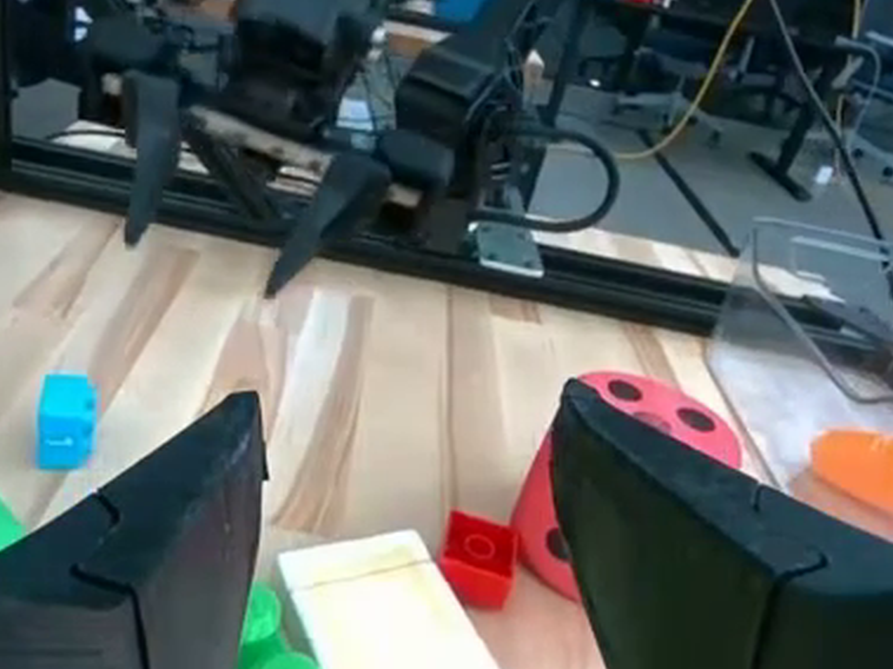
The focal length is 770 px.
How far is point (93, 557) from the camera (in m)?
0.062
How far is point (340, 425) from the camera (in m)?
0.428
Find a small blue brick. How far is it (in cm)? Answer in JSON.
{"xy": [64, 403], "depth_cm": 35.4}
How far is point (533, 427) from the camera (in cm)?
45.8
